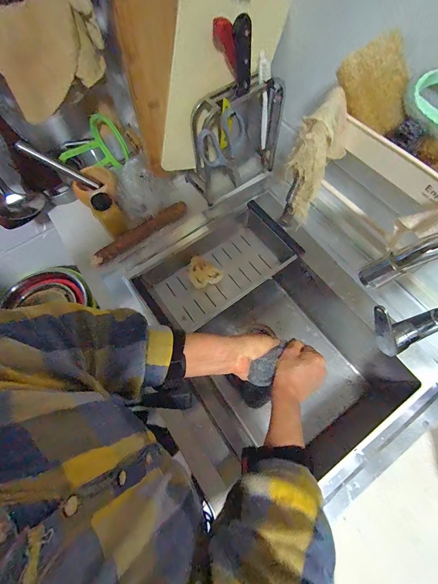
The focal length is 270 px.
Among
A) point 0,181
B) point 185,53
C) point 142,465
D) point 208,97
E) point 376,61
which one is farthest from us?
point 0,181

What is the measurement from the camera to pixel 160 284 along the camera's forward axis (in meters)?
0.659

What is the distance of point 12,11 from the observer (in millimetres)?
454

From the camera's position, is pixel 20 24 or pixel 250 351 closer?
pixel 250 351

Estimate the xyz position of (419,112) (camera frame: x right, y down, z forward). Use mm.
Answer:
(256, -229, 339)

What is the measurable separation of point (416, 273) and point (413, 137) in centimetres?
32.3

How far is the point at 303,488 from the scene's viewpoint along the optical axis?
294mm

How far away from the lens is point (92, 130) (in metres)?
0.702

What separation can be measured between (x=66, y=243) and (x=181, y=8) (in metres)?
0.842

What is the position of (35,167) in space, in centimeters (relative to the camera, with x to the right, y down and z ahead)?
(-42.9, -29.1, 62.2)

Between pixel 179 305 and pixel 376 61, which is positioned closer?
pixel 376 61

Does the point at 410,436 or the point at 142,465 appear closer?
the point at 142,465

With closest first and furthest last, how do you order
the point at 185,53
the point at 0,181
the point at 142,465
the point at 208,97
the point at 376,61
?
the point at 142,465 < the point at 376,61 < the point at 185,53 < the point at 208,97 < the point at 0,181

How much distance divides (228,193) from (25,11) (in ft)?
1.651

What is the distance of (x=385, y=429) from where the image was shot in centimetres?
50.7

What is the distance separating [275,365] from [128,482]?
0.898 ft

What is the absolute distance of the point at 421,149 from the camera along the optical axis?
354 millimetres

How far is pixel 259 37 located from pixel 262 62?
0.127 ft

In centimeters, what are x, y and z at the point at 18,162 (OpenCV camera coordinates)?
(-45.1, -29.1, 59.8)

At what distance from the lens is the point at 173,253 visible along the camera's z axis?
26.87 inches

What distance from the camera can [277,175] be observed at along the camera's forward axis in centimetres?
72.9

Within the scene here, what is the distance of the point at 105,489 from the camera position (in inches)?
8.43
